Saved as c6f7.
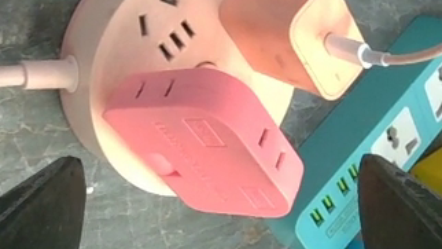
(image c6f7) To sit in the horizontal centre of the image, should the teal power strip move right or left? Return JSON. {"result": "left"}
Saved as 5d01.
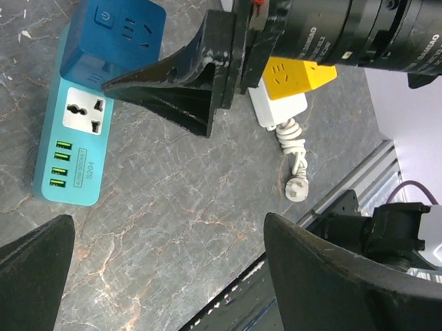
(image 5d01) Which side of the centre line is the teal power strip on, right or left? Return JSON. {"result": "left"}
